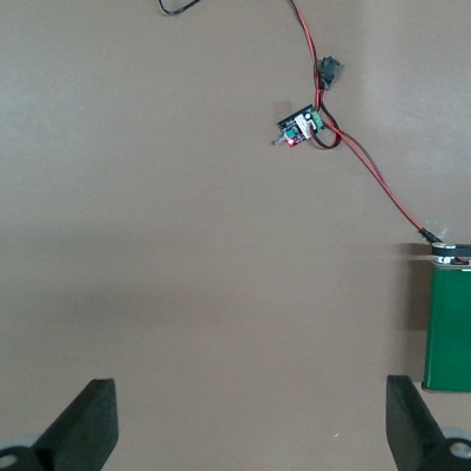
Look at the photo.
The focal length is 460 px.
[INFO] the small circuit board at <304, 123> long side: 63 millimeters
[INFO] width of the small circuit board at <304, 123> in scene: 35 millimeters
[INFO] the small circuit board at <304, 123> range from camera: 567 millimeters
